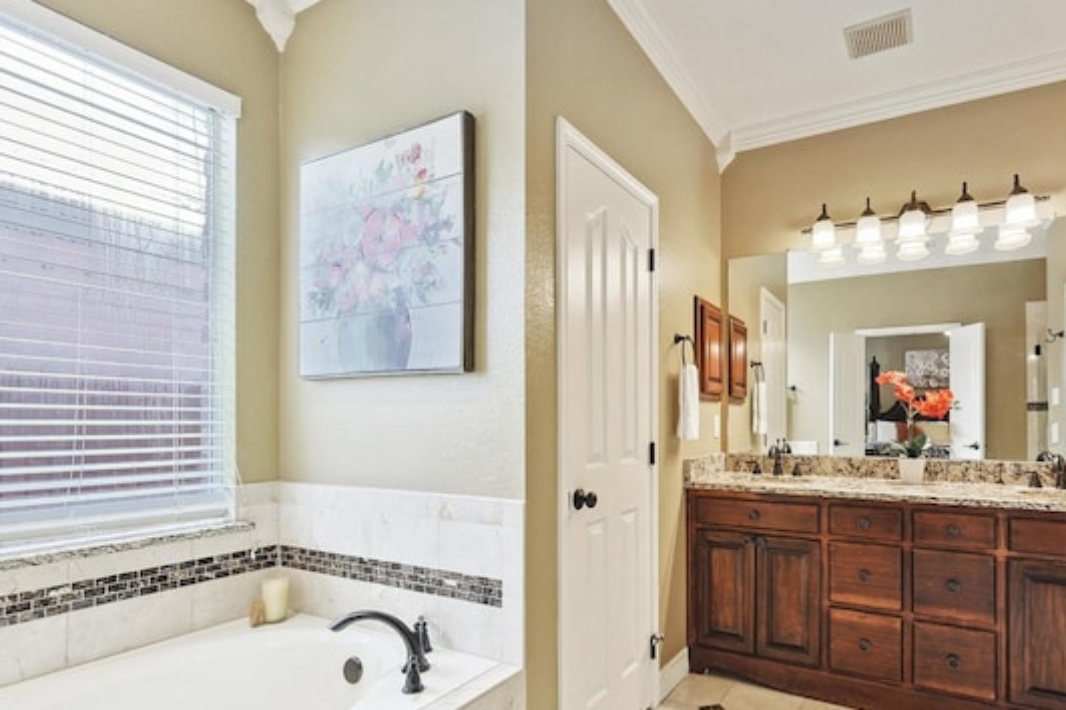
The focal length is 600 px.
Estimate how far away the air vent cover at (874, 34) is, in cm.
248.4
